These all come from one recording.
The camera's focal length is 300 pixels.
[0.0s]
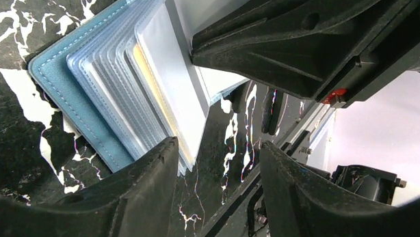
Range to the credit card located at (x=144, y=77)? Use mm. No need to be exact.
138

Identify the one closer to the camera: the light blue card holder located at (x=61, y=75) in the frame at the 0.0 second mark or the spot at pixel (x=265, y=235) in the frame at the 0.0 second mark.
light blue card holder located at (x=61, y=75) in the frame at the 0.0 second mark

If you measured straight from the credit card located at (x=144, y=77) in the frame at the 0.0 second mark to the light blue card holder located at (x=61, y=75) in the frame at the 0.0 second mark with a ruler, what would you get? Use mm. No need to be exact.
35

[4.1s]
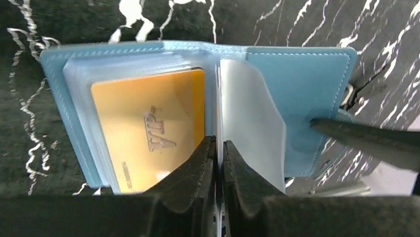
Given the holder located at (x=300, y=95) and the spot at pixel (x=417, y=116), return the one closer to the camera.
holder located at (x=300, y=95)

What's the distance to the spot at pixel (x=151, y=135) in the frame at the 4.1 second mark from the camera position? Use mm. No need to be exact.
165

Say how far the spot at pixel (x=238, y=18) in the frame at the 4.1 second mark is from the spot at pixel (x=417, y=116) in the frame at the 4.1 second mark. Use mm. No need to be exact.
463

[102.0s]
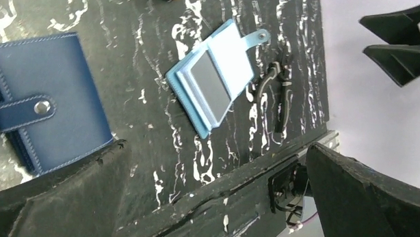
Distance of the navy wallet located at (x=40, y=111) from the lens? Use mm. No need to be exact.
229

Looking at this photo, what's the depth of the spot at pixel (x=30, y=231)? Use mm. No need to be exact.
74

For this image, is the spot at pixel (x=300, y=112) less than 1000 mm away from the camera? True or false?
true

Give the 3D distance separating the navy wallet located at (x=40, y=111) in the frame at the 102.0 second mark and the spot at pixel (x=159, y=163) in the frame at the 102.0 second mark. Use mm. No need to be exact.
151

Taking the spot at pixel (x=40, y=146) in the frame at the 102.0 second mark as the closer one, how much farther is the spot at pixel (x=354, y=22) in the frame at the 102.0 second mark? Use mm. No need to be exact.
495

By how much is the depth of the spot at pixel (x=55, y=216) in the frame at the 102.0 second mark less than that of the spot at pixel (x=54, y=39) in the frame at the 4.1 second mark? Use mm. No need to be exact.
56

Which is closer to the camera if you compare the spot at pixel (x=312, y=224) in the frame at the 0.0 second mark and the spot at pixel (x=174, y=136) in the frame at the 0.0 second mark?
spot at pixel (x=312, y=224) in the frame at the 0.0 second mark

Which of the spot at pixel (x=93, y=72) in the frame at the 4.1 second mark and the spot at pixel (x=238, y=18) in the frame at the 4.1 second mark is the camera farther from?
spot at pixel (x=238, y=18) in the frame at the 4.1 second mark

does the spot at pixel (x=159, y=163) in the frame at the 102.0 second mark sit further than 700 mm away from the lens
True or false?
false

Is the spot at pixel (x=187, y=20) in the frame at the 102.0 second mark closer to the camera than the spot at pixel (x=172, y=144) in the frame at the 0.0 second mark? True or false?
false

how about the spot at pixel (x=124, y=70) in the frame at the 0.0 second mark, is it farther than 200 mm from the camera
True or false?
false

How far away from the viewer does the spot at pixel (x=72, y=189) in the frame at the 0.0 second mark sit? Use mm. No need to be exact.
155

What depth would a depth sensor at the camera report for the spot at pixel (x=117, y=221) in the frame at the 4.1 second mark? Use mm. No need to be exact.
33

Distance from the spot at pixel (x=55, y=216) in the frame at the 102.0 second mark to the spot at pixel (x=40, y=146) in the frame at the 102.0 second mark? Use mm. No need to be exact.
172

